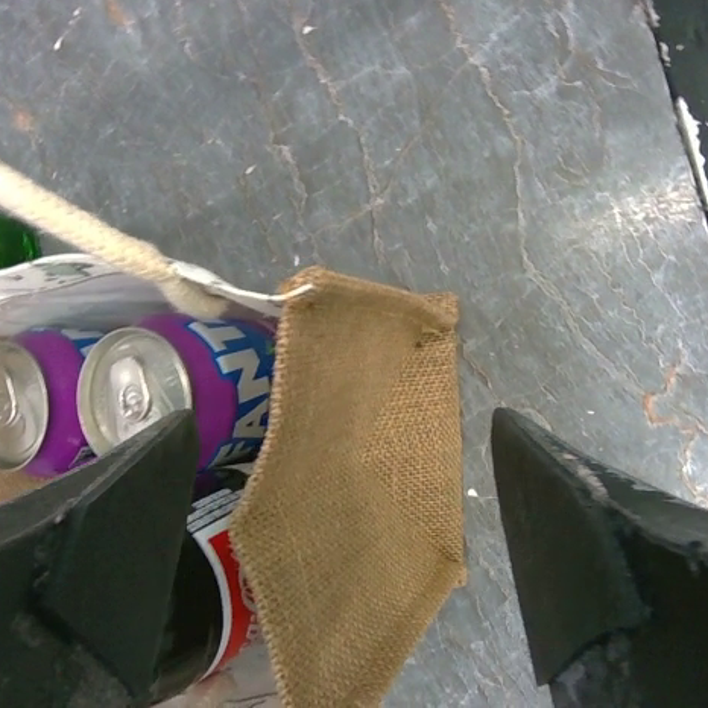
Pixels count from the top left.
<question>How big is the sideways gap from the hand to the canvas bag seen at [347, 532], and which way, in centimeters? Count left as positive.</question>
<answer>-0.1</answer>
<question>Which way is the purple Fanta can seen at [15, 395] from the fingertips, left or right, and how far, in centimeters? Positive means left.</question>
<answer>+13.5</answer>
<question>How far is it, along the gripper's heading, from the fingertips to the purple Fanta can seen at [15, 395], in centimeters?</question>
<answer>5.8</answer>
